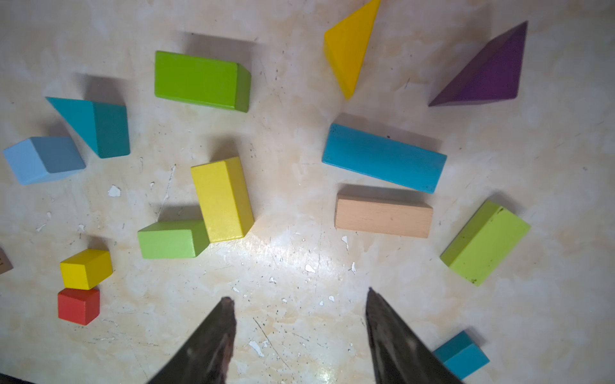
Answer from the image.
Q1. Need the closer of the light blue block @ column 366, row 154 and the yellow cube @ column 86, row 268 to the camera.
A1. The light blue block sits closer.

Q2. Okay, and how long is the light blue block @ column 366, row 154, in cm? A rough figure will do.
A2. Maybe 9 cm.

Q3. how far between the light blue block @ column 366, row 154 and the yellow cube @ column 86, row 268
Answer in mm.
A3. I'd say 269 mm.

